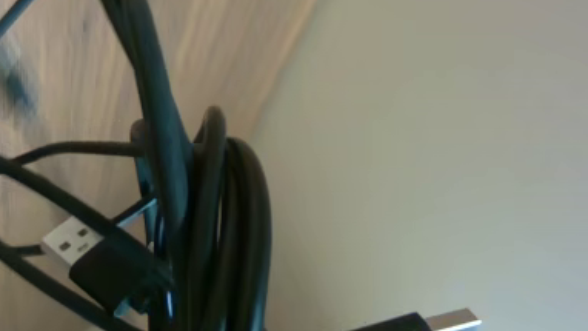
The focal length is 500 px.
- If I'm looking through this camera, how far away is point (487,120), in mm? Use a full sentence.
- Point (487,120) has a depth from the camera of 468 millimetres.
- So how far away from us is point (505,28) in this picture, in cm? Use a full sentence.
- Point (505,28) lies at roughly 42.4 centimetres from the camera.
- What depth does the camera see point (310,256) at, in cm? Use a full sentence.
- The camera sees point (310,256) at a depth of 70.7 centimetres.
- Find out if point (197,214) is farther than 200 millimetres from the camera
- No.
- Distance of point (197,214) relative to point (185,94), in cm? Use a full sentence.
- distance from point (185,94) to point (197,214) is roughly 39.7 centimetres
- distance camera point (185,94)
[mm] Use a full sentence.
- Seen from the camera, point (185,94) lies at a depth of 466 millimetres.
